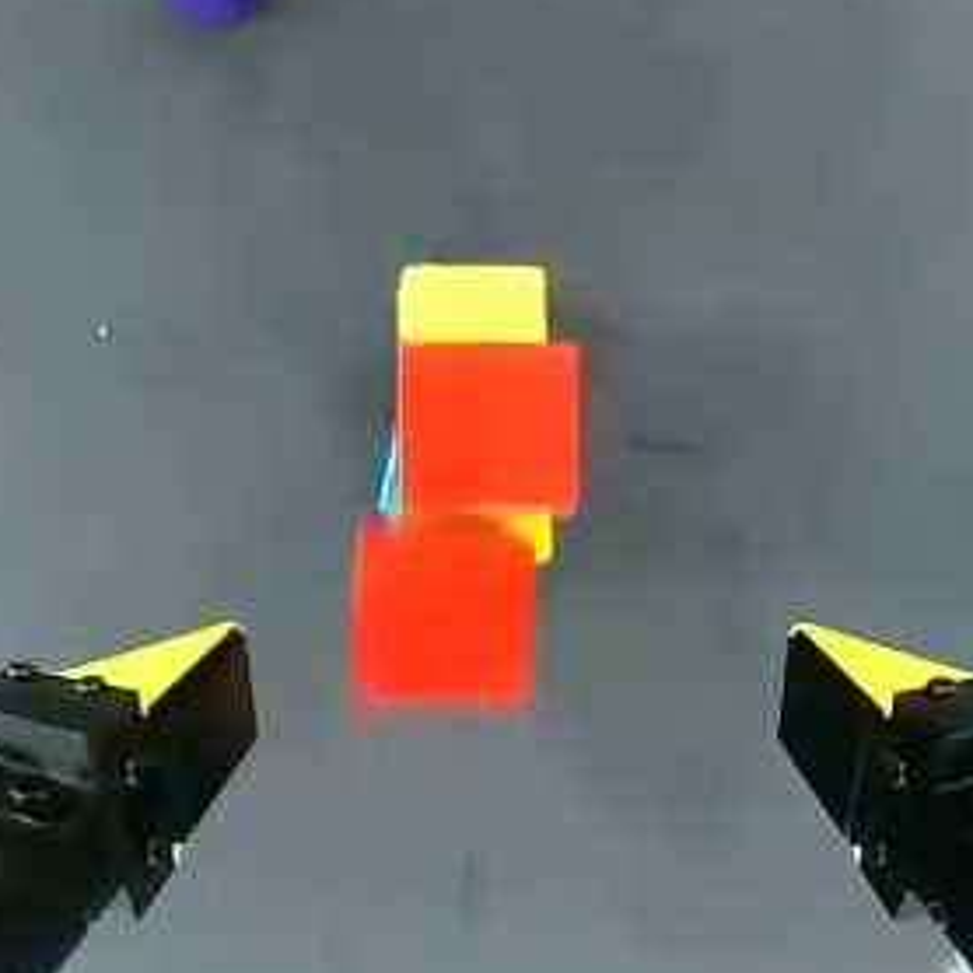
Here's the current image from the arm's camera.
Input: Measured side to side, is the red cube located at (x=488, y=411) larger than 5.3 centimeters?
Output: Nope.
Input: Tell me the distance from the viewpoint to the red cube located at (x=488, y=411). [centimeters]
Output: 12.3 centimeters.
